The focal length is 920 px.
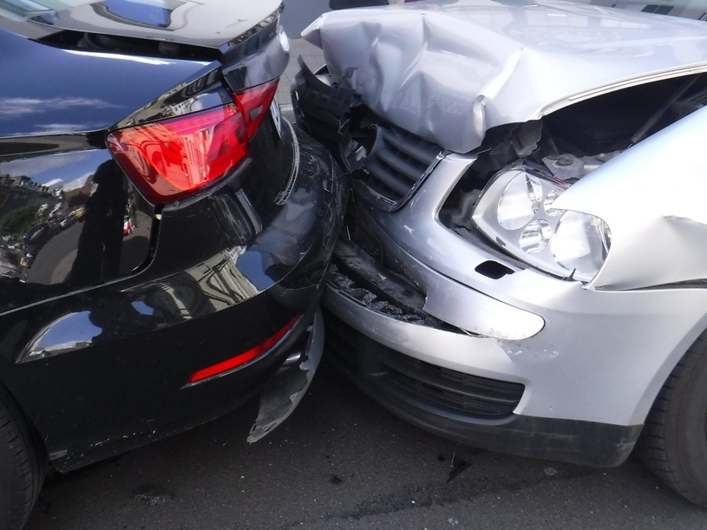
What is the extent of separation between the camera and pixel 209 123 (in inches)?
83.5

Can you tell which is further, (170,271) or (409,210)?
(409,210)

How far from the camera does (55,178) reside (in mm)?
1981

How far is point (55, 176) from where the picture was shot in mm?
1980

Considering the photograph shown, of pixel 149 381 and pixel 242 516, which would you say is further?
pixel 242 516

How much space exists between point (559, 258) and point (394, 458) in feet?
3.00

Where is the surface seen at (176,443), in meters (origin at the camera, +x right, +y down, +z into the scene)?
(-0.56, 0.56, 2.91)

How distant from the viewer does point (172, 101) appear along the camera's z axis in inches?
80.9

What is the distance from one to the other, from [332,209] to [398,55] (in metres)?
0.67

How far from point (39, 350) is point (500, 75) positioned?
4.49 ft

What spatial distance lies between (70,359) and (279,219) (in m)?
0.61

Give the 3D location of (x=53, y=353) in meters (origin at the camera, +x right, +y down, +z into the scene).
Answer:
(-0.67, 0.20, 2.04)

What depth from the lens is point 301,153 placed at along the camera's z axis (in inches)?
105

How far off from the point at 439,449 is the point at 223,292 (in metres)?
1.04

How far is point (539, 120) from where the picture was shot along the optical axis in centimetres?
252

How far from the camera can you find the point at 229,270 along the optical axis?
7.09 feet

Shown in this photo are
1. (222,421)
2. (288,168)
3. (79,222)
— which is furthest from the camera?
(222,421)

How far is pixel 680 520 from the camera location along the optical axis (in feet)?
8.33

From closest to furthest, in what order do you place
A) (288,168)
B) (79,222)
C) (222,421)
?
(79,222), (288,168), (222,421)

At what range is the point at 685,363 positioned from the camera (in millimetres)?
2261

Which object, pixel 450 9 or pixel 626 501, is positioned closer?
pixel 626 501

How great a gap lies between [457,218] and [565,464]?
840 millimetres

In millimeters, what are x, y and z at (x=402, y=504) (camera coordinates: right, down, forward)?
(137, 676, 2615)
